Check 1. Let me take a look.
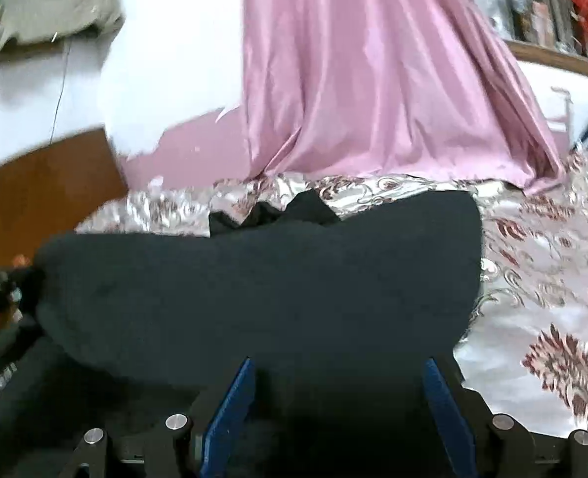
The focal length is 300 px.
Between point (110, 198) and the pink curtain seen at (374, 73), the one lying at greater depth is point (110, 198).
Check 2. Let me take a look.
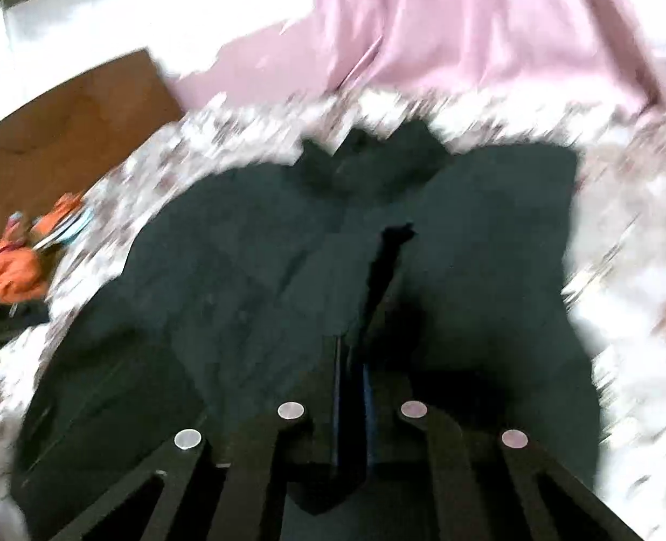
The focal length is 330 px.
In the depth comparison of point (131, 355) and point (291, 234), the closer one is point (131, 355).
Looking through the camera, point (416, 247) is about 280 mm away.
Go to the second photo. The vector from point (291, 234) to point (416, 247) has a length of 152 mm.
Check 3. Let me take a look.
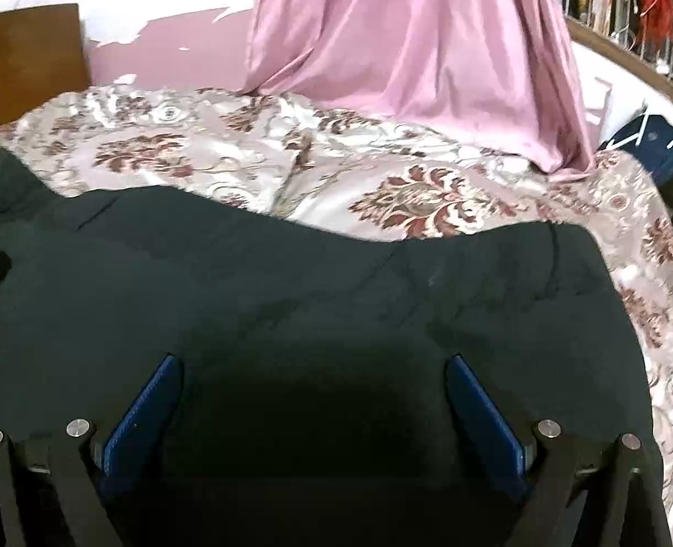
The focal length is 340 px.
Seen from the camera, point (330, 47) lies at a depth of 864 mm.
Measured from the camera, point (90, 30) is 920 mm away.
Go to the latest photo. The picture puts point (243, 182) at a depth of 453 mm.
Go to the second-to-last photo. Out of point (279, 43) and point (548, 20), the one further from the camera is point (279, 43).
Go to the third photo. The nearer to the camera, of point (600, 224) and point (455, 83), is point (600, 224).
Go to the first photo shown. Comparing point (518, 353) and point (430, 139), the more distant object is point (430, 139).
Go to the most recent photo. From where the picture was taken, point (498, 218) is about 344 mm away.
